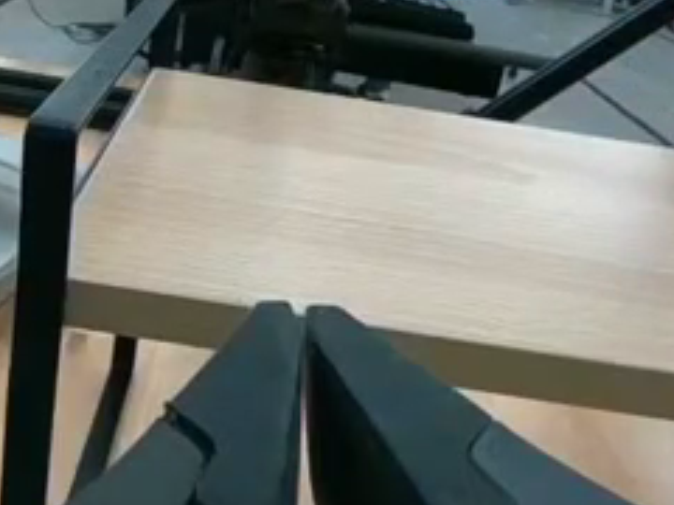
measured depth of the surface at 282,441 ... 7 cm
range to the surface at 442,408 ... 8 cm
measured distance the surface at 442,408 to the surface at 192,411 ... 2 cm
